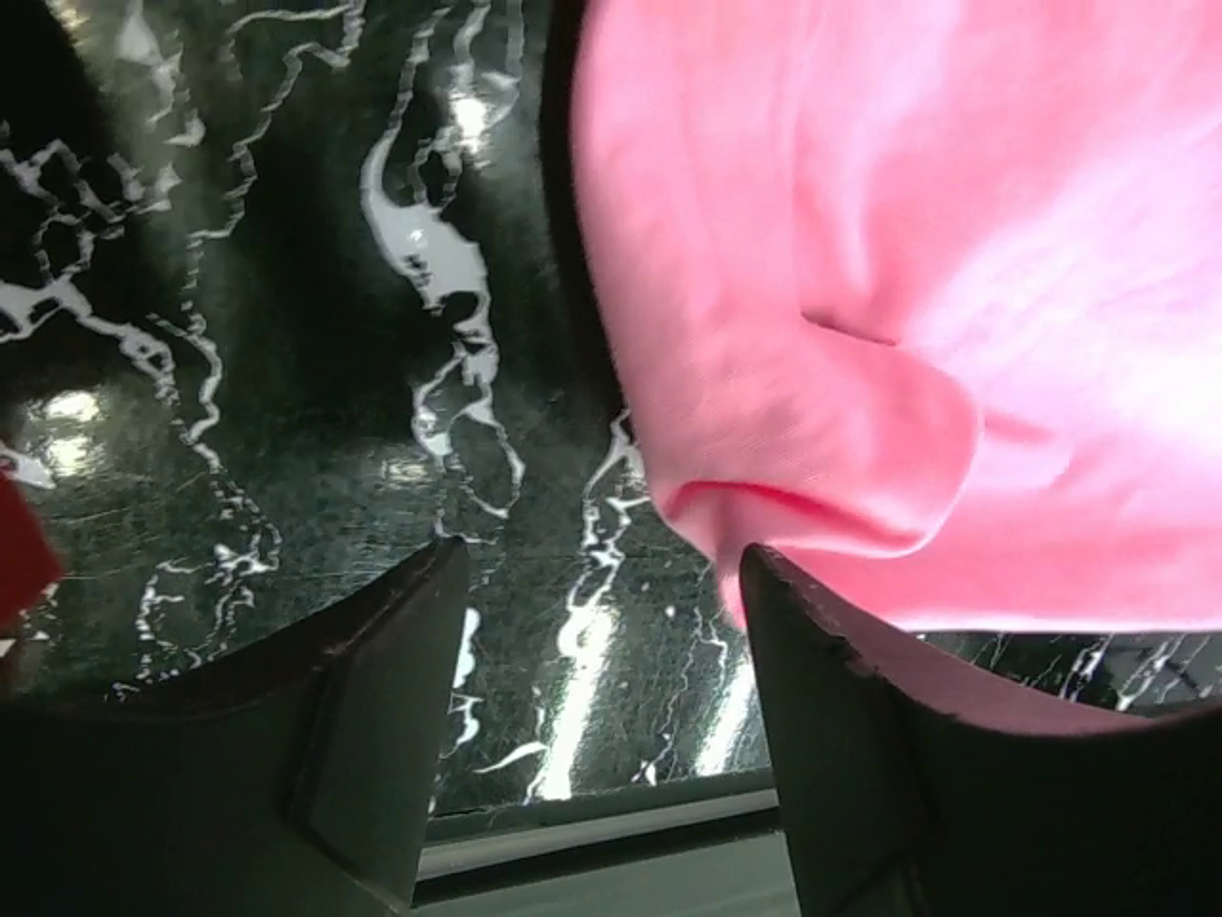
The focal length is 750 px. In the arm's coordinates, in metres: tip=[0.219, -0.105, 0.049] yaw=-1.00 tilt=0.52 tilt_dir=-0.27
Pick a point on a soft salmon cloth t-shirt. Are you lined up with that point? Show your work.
Soft salmon cloth t-shirt: at (905, 237)
Spot straight below the gripper: (539, 464)
Offset right in the picture ≈ 0.091 m
Offset up in the picture ≈ 0.050 m
Picture right, in the arm's axes = (cos(yaw), sin(yaw)) = (cos(-1.00), sin(-1.00)) = (0.540, -0.841)
Picture up, in the arm's axes = (-sin(yaw), cos(yaw)) = (0.841, 0.540)
Move = offset right * picture right + offset up * picture up = 0.091 * (0.540, -0.841) + 0.050 * (0.841, 0.540) = (0.091, -0.050) m
Target = tip + move = (0.219, -0.105) + (0.091, -0.050) = (0.310, -0.155) m
Length of the move = sqrt(0.091^2 + (-0.050)^2) = 0.104 m
Lined up (within 0.02 m)? 0.104 >= 0.02, so no
